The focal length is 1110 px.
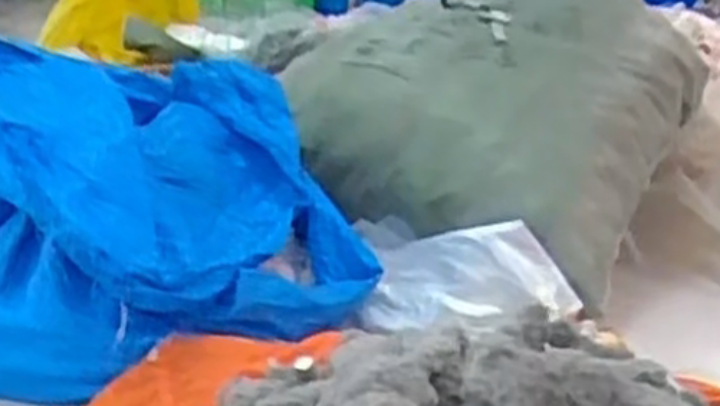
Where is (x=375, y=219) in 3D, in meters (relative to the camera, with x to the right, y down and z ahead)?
(0.029, 0.030, 2.050)

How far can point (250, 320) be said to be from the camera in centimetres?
170.1

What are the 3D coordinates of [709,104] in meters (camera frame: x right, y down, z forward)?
(0.810, -0.228, 2.586)

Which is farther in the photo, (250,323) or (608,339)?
(250,323)

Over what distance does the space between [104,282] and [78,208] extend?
117mm

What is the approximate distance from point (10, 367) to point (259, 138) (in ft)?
1.84

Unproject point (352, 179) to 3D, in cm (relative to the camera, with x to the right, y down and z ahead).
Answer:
(-1.5, -4.8, 224.3)

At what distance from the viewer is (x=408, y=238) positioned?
2.05m

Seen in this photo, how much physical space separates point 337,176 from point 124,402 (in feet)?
2.56

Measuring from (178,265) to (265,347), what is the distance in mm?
182

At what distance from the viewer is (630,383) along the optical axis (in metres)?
1.08

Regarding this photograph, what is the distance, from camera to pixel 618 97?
2.05 metres

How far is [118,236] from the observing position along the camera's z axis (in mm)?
1644

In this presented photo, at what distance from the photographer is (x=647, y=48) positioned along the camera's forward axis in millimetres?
2064

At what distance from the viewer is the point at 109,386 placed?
1.61m

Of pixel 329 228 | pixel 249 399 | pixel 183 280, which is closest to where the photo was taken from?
pixel 249 399

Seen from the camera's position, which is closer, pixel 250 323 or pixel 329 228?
pixel 250 323

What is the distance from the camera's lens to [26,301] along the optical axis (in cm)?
172.3

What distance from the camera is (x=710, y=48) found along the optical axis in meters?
2.80

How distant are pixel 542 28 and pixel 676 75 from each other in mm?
325

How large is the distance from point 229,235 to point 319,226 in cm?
17.6

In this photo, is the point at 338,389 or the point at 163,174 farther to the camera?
the point at 163,174

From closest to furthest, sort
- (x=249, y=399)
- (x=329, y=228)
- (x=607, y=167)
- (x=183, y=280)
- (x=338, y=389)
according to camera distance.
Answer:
(x=338, y=389)
(x=249, y=399)
(x=183, y=280)
(x=329, y=228)
(x=607, y=167)
